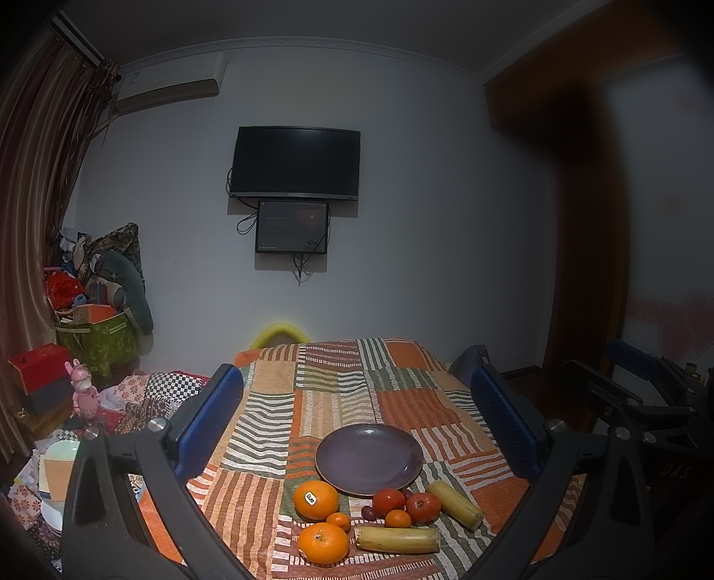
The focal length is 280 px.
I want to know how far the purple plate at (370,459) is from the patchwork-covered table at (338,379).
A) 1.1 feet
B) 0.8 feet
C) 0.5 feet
A
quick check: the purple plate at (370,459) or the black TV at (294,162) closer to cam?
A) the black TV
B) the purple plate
B
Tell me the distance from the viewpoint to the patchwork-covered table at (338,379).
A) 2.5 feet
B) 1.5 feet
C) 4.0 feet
A
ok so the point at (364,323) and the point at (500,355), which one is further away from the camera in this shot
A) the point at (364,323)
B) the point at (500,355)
B
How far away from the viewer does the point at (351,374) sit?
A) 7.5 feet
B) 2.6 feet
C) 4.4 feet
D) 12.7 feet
B
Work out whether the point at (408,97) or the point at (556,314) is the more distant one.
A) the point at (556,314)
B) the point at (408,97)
A
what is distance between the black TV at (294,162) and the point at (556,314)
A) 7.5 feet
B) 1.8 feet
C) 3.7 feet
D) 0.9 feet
A
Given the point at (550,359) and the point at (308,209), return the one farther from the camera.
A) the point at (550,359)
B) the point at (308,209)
A
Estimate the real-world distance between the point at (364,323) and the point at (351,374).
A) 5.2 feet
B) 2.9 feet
B
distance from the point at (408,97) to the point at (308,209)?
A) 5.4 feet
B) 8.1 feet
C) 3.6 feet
C
